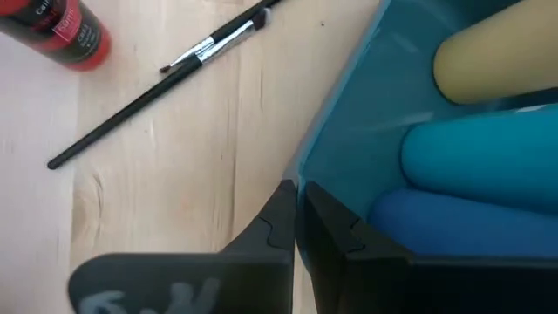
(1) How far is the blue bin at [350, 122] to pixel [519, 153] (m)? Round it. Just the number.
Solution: 0.09
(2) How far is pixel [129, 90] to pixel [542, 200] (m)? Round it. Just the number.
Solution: 0.20
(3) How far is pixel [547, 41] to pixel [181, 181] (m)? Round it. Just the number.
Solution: 0.20
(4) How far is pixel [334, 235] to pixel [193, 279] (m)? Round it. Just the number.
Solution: 0.04
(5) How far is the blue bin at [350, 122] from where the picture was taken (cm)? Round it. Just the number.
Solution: 18
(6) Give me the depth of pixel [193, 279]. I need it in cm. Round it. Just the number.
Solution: 3
